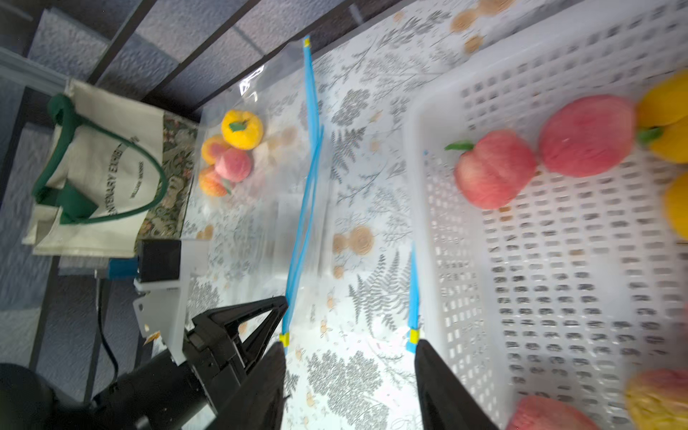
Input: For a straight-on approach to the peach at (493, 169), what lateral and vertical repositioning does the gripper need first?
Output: 12.7 centimetres to the right / 2.8 centimetres up.
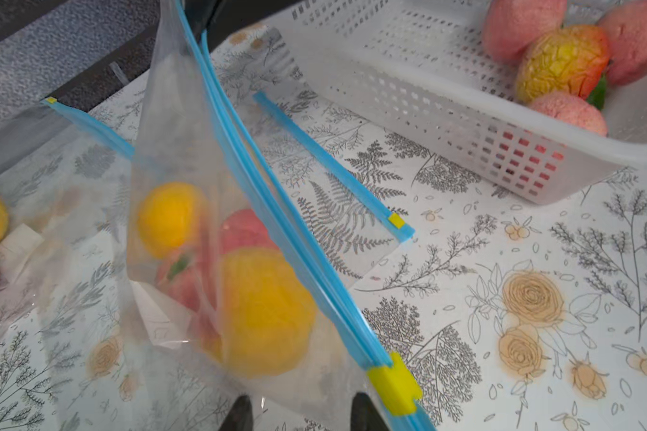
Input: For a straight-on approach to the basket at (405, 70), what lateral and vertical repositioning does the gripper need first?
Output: 7.7 centimetres to the right / 7.7 centimetres up.
